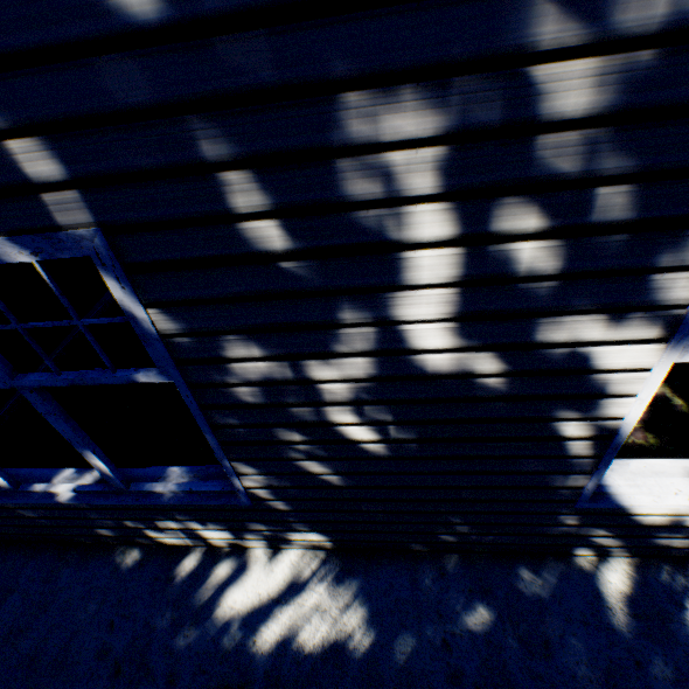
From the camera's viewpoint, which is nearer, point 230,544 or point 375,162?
point 375,162

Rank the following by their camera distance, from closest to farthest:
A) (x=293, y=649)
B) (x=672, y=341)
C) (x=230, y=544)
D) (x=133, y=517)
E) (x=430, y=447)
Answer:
(x=672, y=341), (x=430, y=447), (x=293, y=649), (x=133, y=517), (x=230, y=544)

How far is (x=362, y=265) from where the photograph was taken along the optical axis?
1.37 m

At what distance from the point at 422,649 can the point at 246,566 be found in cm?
144

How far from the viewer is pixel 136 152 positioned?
1.14m

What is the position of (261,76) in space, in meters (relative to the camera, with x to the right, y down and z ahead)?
(-0.23, -0.73, 0.99)

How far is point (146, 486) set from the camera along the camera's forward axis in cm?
274

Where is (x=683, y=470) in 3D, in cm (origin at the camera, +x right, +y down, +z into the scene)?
(220, 81, 252)

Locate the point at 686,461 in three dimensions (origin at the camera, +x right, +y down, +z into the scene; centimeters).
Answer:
(298, 102, 339)

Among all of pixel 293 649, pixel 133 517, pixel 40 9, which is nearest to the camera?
pixel 40 9

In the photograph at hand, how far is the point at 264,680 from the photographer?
8.44 feet

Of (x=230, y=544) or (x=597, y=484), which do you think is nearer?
(x=597, y=484)

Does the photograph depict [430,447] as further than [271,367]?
Yes

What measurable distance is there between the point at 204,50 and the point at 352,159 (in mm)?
478

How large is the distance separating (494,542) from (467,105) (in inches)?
115

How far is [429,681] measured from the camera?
8.18ft

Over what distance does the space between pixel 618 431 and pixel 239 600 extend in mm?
2857

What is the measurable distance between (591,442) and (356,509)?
151 cm

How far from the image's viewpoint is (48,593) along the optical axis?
310cm

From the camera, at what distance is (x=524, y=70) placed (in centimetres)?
97

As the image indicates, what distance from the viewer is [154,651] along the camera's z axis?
275 cm

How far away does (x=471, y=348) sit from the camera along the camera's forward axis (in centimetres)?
161

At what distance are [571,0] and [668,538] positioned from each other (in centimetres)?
326
